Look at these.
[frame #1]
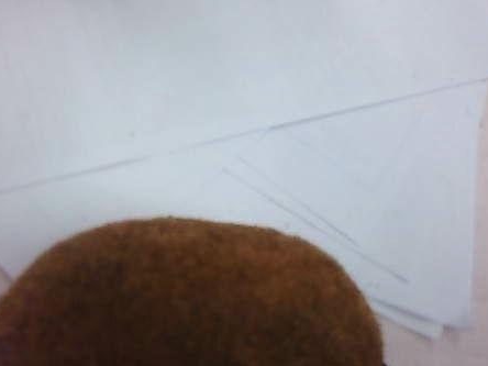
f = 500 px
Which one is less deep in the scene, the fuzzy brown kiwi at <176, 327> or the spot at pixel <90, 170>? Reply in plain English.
The fuzzy brown kiwi at <176, 327> is closer.

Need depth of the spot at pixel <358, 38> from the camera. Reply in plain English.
Its depth is about 19.5 cm.

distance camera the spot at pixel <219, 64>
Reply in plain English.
I'd say 17.1 cm.

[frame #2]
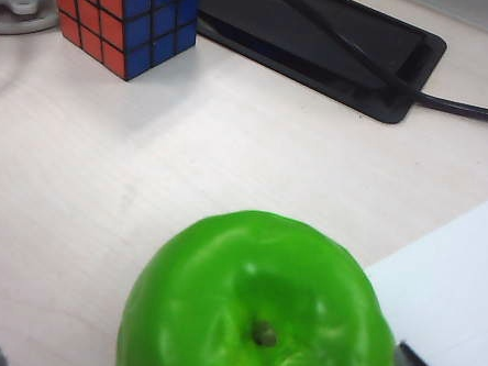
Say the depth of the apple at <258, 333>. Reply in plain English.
Roughly 12.7 cm.

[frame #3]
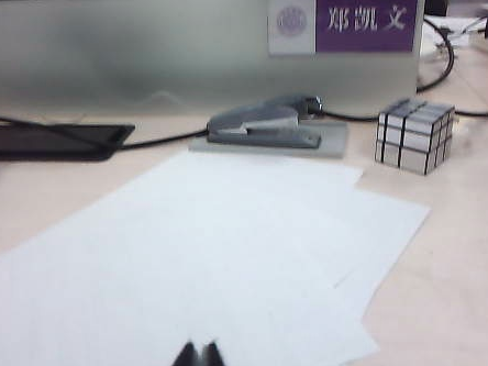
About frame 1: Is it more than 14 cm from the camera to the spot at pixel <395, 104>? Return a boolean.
True

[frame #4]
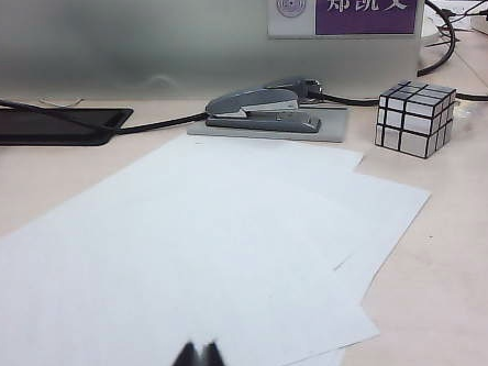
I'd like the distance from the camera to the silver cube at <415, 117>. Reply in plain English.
The depth is 48.4 cm.

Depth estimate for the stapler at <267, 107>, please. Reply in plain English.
56.3 cm, roughly.

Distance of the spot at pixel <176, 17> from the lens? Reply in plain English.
Roughly 63.4 cm.

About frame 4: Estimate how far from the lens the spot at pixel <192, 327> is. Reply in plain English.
Depth: 32.0 cm.

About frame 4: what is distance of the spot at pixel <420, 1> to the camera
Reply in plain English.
Looks like 57.7 cm.

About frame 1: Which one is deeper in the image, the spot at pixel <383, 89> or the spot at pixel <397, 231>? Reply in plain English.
The spot at pixel <383, 89> is further away.

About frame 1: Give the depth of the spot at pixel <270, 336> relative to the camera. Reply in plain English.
That's 8.2 cm.

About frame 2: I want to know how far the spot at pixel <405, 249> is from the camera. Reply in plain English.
Roughly 22.8 cm from the viewpoint.

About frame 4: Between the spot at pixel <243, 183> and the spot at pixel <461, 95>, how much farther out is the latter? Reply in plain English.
About 15.7 cm further away.

